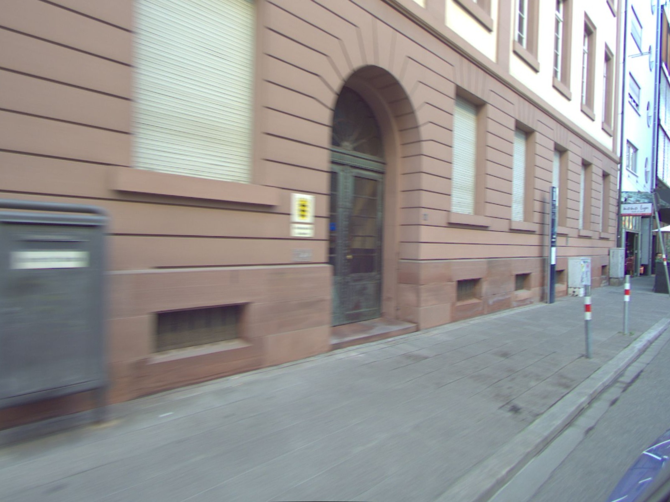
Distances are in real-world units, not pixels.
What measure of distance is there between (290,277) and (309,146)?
150 centimetres

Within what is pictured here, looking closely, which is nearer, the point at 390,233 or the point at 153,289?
the point at 153,289

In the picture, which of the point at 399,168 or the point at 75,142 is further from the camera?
the point at 399,168

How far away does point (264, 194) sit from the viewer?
431cm

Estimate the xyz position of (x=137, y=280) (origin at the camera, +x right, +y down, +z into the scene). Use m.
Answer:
(-1.65, 0.24, 3.43)

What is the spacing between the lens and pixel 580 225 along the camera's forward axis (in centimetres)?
1301

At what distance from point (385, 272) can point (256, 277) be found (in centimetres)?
314

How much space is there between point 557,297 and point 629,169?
1114 cm

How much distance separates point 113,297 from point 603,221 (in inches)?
638

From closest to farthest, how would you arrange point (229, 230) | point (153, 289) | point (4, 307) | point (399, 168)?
1. point (4, 307)
2. point (153, 289)
3. point (229, 230)
4. point (399, 168)

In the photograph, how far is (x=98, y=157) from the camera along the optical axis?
10.6 ft

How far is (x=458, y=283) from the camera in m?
7.88

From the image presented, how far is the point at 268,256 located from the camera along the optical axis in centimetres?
447

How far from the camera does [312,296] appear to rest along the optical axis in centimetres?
487

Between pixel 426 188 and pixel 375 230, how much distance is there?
109 cm

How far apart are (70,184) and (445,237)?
5.62 meters

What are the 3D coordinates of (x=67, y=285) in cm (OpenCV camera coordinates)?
(-171, 21, 261)

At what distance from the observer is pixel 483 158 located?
8322 millimetres

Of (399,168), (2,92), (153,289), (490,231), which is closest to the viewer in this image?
(2,92)

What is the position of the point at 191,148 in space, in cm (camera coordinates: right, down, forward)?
(-140, -97, 402)

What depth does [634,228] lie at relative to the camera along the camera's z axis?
19466mm

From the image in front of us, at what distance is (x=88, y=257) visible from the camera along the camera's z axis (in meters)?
2.70

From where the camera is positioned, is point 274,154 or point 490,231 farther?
point 490,231
